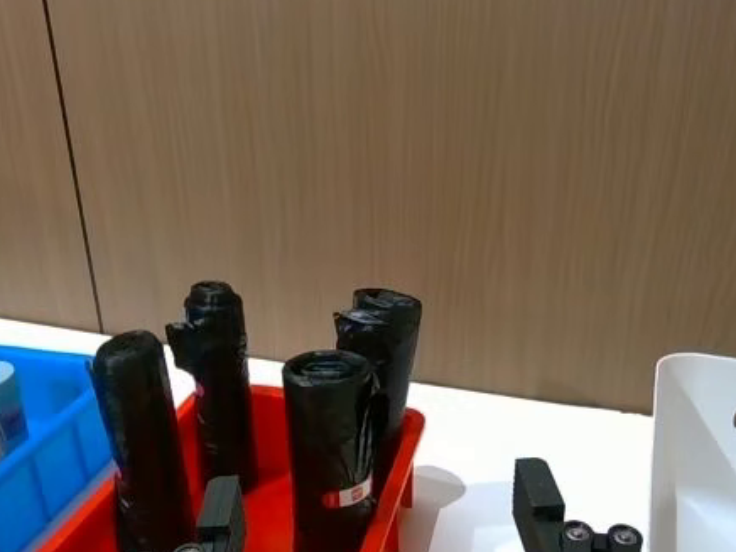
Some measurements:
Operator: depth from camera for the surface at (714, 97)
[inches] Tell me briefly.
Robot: Relative to the camera, the surface at (714, 97) sits at a depth of 19.6in.
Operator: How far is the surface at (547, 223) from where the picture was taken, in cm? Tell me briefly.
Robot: The z-distance from the camera to the surface at (547, 223) is 57.0cm.
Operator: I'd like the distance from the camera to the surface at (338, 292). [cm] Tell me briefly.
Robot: In this image, the depth of the surface at (338, 292) is roughly 65.4cm.
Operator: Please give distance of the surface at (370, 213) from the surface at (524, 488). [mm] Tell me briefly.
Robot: The segment joining the surface at (370, 213) and the surface at (524, 488) has a length of 480mm.
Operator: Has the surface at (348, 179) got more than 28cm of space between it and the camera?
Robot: Yep
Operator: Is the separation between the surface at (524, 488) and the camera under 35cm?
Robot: Yep
